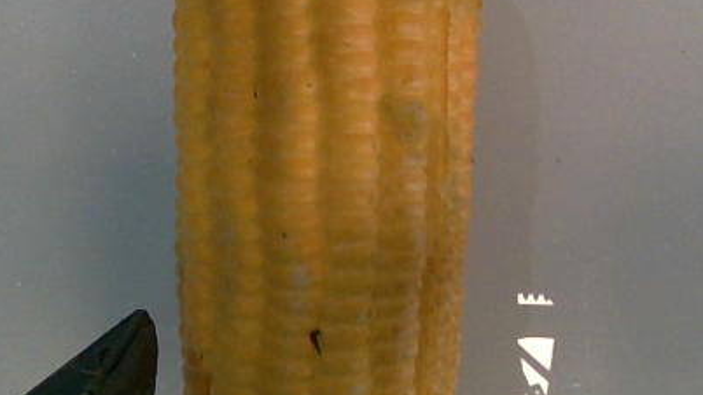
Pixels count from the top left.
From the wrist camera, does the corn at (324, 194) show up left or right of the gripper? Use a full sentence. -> To bring the tool in line with the corn at (324, 194), nudge it left.
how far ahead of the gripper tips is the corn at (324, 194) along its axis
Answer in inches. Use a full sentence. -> Looking down the gripper's axis, the fingertips are behind the corn at (324, 194) by 0.3 inches.
